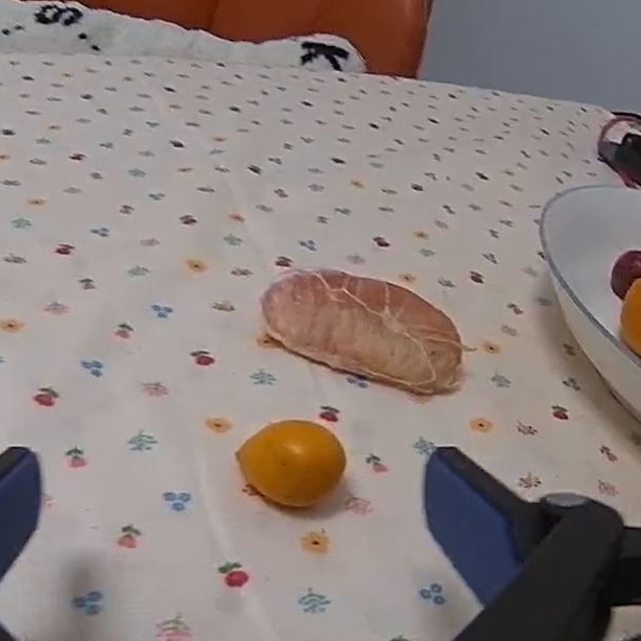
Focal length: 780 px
front-most of the white plate, the peeled pomelo segment at (357, 325): The peeled pomelo segment.
d(the peeled pomelo segment at (357, 325), the white plate at (589, 226)): 145 mm.
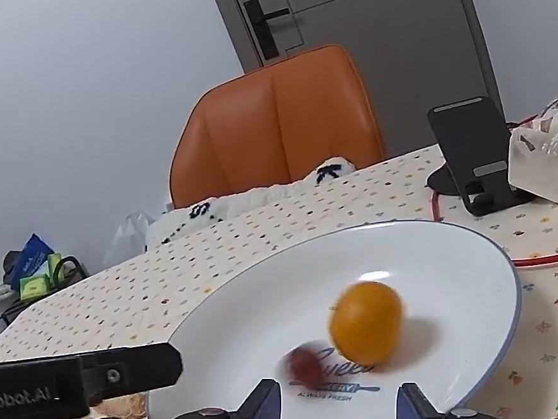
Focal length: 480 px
d(the orange at (367, 313), the white plate at (455, 281)): 63 mm.
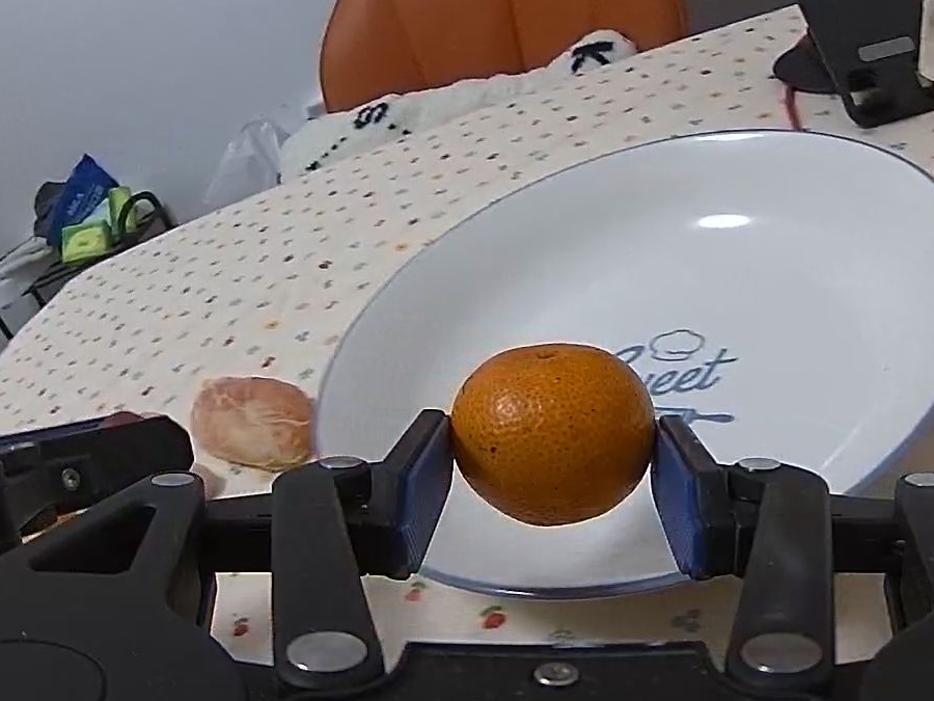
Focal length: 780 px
d(the white plate at (790, 291), the orange at (553, 427)): 146 mm.
